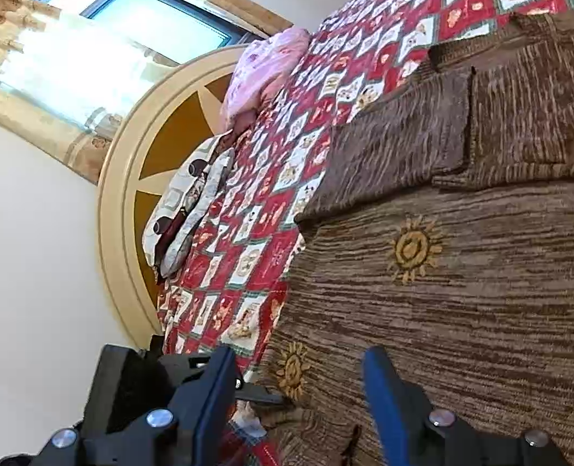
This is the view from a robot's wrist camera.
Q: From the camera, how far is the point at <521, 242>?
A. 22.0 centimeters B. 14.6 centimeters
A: B
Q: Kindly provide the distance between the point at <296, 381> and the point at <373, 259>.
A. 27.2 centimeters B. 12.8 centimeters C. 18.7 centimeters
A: B
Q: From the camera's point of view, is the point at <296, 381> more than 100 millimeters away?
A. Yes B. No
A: A
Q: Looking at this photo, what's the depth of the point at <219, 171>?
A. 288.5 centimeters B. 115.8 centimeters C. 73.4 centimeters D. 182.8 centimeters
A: B
